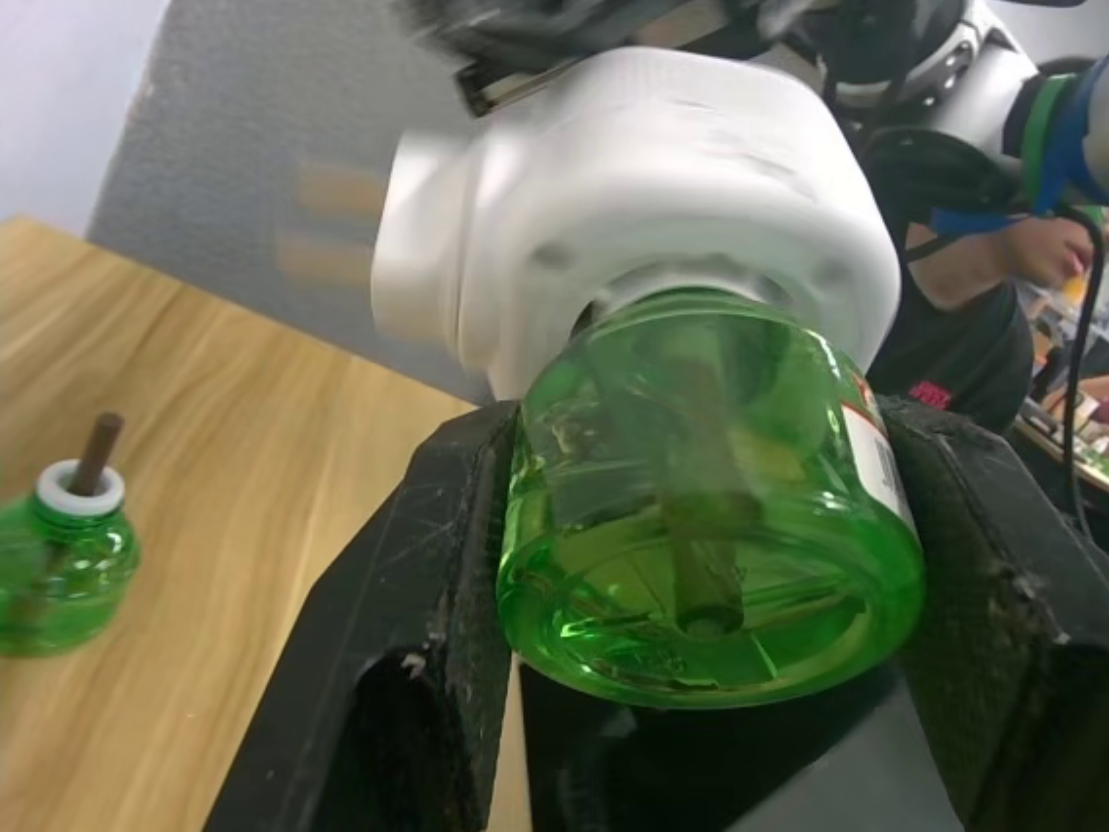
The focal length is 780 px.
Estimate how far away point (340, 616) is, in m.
0.062
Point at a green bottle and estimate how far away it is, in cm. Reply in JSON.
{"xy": [711, 500], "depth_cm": 6.7}
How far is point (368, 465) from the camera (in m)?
0.409
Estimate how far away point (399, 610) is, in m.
0.061
